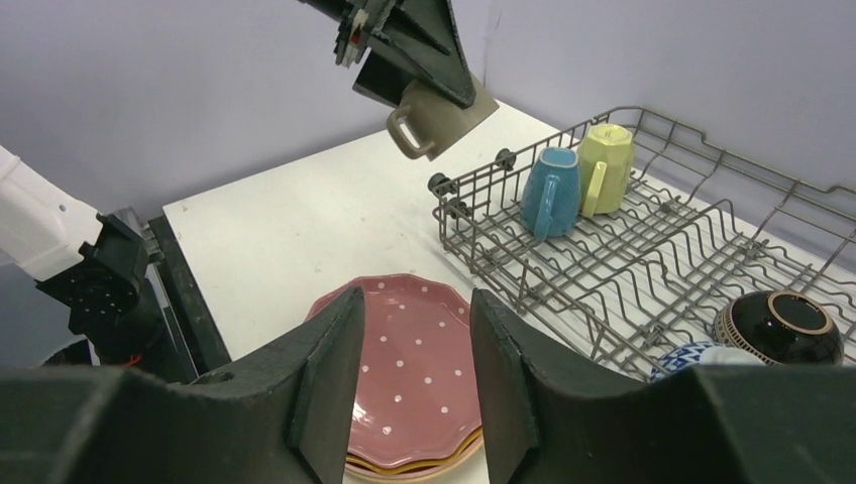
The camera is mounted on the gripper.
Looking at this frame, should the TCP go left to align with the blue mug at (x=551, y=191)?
no
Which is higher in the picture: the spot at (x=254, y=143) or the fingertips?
the spot at (x=254, y=143)
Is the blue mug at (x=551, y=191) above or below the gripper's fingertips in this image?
above
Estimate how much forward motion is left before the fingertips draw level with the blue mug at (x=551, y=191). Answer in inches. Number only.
12.7
